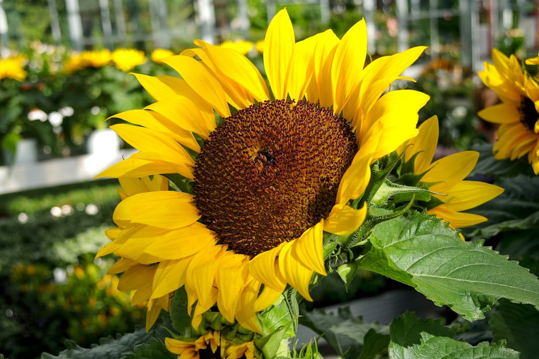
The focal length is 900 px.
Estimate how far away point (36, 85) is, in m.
2.436
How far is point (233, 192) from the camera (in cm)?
52.0
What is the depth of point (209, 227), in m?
0.527
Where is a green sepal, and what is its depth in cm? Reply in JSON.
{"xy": [399, 193], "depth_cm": 50.6}
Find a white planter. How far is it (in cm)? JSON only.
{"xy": [103, 142], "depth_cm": 263.6}
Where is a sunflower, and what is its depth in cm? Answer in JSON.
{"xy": [254, 166], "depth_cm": 51.7}
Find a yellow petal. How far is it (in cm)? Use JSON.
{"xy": [349, 64], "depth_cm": 52.3}
